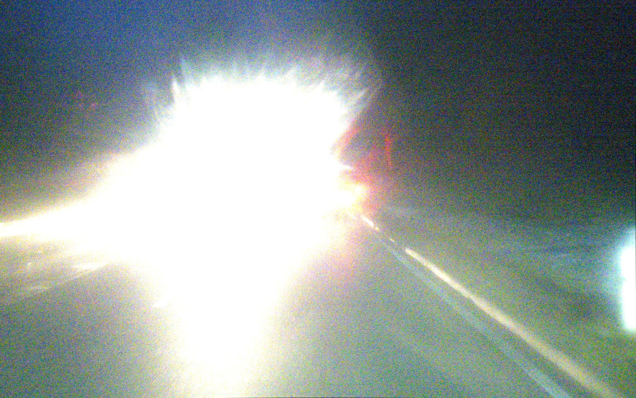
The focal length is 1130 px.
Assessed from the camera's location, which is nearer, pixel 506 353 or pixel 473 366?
pixel 473 366

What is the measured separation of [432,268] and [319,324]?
6.60 meters

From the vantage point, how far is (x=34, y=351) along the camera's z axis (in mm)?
8957

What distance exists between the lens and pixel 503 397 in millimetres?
7369

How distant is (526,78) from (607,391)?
2897 cm

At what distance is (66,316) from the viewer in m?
11.3

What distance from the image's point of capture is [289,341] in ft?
31.7

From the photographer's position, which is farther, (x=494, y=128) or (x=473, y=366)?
(x=494, y=128)

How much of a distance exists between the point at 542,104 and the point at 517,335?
26.7m

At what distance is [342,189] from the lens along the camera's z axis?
1300 inches

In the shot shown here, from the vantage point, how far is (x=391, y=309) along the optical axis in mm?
12139

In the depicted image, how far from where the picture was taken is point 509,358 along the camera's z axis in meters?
9.22

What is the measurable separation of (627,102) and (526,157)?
445 inches

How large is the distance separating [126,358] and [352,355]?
1.75 meters

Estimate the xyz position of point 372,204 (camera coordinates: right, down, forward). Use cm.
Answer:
(163, 28, 3292)

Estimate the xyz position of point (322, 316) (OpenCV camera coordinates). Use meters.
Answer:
(0.07, 1.18, 11.06)

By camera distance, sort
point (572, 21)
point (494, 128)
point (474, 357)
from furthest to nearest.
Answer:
1. point (494, 128)
2. point (572, 21)
3. point (474, 357)

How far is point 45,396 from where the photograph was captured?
23.8 feet

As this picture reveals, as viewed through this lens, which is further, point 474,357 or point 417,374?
point 474,357

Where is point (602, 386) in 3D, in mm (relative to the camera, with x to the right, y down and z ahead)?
(1823, 1208, 7210)

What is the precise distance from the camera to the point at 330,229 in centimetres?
3293

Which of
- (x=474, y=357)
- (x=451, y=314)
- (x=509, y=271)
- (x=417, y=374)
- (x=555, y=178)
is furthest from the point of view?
(x=555, y=178)

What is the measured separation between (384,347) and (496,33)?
28799 mm
